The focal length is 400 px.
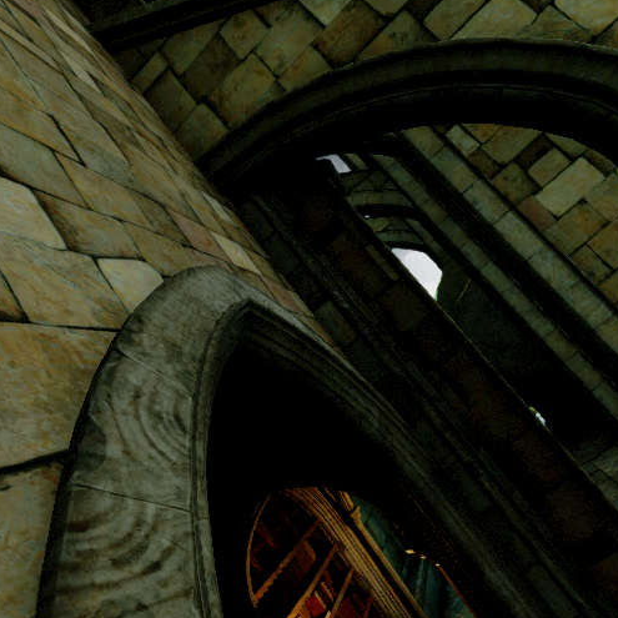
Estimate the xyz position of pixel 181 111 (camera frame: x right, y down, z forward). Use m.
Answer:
(-1.49, -2.32, 4.98)

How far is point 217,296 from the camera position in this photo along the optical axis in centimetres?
221

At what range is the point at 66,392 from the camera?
1079 mm

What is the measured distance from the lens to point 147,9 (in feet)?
16.6

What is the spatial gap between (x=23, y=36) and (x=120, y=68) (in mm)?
2604

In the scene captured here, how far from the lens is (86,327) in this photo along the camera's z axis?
1323mm

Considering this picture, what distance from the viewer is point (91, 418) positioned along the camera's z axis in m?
1.00

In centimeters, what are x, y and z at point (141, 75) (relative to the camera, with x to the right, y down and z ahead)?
(-205, -286, 525)

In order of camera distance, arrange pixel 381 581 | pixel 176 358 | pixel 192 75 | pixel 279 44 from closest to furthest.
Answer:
pixel 176 358 < pixel 279 44 < pixel 192 75 < pixel 381 581

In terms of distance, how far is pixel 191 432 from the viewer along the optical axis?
122 centimetres

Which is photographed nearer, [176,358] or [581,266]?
[176,358]

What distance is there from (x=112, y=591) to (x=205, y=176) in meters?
4.55

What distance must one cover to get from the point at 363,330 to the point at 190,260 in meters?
1.99

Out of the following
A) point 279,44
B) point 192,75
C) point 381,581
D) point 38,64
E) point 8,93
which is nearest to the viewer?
point 8,93

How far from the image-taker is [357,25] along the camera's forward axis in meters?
4.30

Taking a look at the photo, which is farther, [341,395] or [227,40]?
[227,40]

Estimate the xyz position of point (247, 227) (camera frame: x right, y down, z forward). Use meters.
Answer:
(-0.67, -0.89, 4.54)

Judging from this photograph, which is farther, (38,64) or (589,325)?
(589,325)

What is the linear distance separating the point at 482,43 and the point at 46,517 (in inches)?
183

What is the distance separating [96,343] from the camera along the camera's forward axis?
4.28 feet

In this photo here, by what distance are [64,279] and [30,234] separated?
204 mm

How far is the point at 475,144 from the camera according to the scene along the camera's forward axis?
784 cm

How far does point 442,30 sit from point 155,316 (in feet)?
13.5
